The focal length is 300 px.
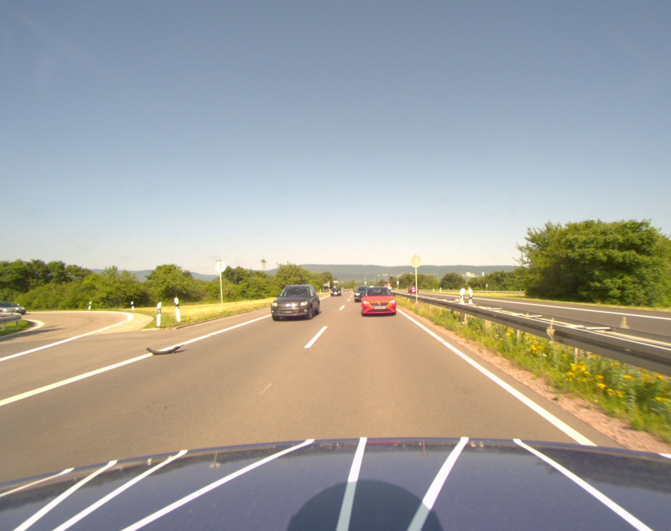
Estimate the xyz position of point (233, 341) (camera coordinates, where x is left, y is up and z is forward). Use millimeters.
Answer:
(3164, -2434, 9645)

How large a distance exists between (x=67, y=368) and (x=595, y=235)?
104ft

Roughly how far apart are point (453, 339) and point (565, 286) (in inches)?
1084

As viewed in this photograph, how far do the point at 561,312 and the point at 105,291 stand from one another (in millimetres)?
59208

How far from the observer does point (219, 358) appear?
7435 millimetres

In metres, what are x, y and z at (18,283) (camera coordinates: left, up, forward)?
(58.28, -3.75, 61.75)

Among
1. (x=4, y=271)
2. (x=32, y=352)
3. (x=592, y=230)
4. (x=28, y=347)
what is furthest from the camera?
(x=4, y=271)

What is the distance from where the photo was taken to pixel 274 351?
315 inches

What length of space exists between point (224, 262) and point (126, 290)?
39695 millimetres

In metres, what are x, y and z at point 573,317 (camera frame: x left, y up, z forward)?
(-11.80, -2.56, 13.54)

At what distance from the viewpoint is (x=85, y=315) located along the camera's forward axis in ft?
99.7

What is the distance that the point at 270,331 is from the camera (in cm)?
1147

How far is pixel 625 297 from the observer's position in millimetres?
20418

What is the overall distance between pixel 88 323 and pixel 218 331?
1522 centimetres

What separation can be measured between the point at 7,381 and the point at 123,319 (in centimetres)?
1828

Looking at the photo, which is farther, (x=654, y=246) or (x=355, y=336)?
(x=654, y=246)

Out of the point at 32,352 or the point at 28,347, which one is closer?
the point at 32,352

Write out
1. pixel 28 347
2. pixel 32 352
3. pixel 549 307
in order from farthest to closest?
pixel 549 307, pixel 28 347, pixel 32 352

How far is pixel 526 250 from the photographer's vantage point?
42.3m

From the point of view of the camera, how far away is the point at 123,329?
1567 centimetres

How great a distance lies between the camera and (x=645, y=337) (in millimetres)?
8505

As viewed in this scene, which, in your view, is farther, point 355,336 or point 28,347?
point 28,347

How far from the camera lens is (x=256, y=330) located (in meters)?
11.8
